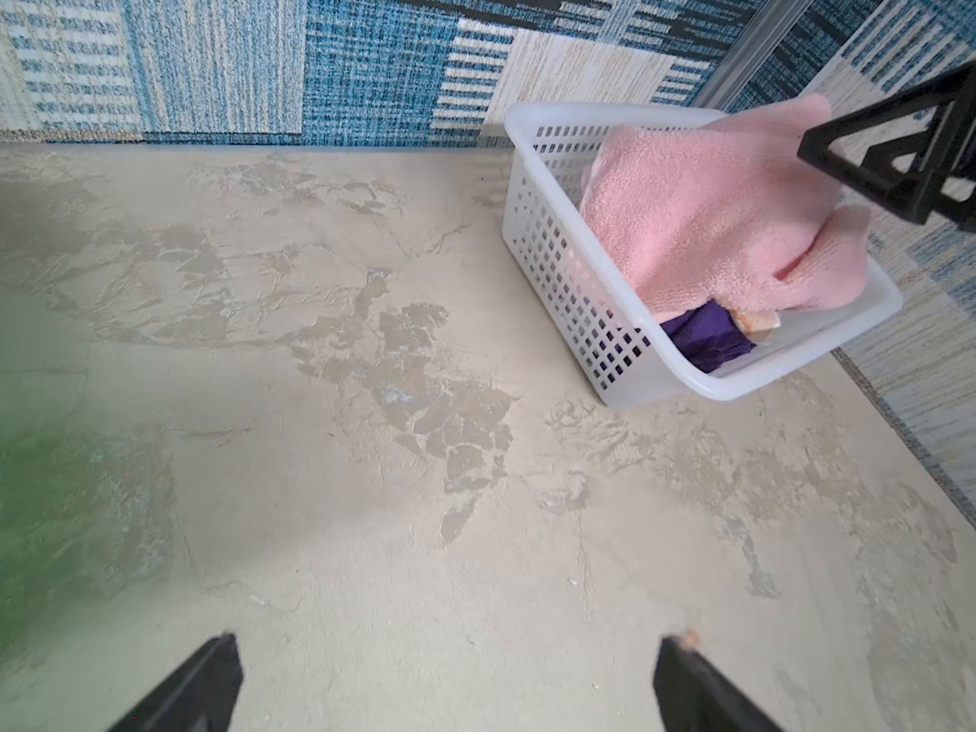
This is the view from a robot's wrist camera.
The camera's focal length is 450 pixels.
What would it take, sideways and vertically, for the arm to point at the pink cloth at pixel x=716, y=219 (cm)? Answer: right by 20.0 cm, up by 2.6 cm
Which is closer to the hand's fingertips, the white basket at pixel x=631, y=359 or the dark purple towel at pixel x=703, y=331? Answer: the white basket
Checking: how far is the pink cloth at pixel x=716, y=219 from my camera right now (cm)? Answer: 32.6 cm
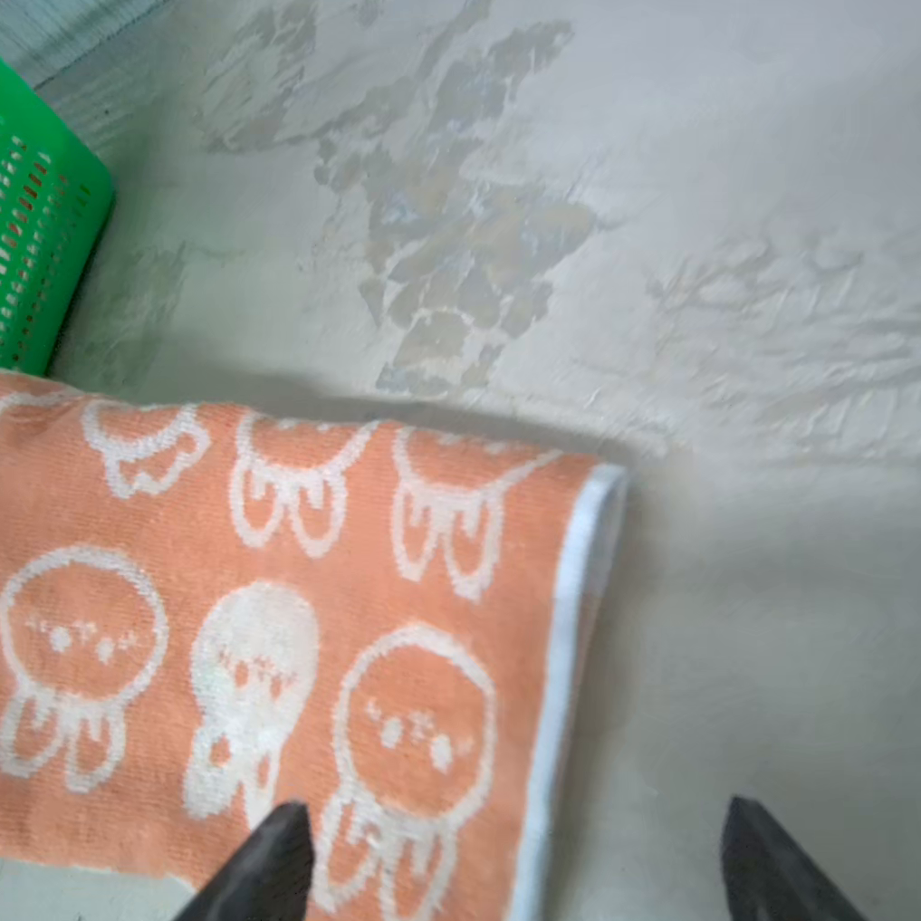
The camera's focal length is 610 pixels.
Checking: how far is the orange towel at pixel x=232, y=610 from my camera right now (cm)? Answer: 18.5 cm
